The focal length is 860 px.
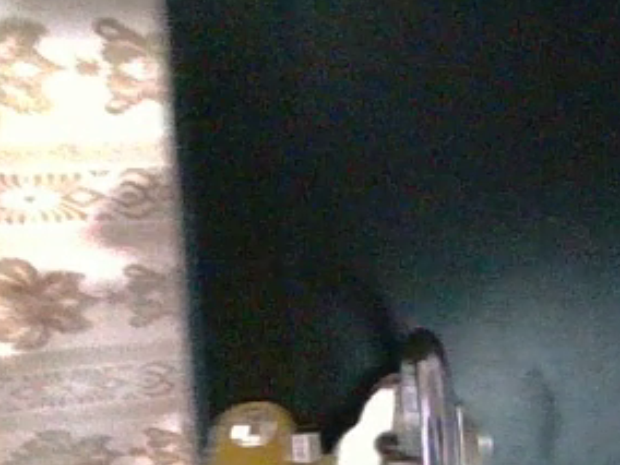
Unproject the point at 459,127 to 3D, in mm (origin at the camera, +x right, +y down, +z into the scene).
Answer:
(21, -15, 117)

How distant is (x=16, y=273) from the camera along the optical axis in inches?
18.37

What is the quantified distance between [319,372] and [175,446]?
48.8 cm

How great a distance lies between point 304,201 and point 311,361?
0.022 m

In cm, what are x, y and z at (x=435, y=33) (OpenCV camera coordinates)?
(1.7, -2.7, 11.4)

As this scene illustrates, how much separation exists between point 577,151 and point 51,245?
14.88 inches

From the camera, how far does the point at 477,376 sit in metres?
0.124

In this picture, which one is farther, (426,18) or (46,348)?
(46,348)

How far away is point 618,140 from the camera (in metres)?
0.121

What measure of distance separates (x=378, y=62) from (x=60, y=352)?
432 mm

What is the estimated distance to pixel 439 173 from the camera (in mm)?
118

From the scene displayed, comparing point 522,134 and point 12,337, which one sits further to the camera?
point 12,337

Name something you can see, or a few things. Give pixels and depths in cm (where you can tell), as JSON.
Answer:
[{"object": "key", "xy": [437, 418], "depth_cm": 9.9}, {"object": "latch", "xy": [370, 461]}]

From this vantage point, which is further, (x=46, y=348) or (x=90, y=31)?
(x=46, y=348)

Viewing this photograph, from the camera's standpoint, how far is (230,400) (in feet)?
0.383

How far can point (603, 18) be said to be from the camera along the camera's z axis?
0.386 feet

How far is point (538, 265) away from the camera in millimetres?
123

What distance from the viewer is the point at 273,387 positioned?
116mm
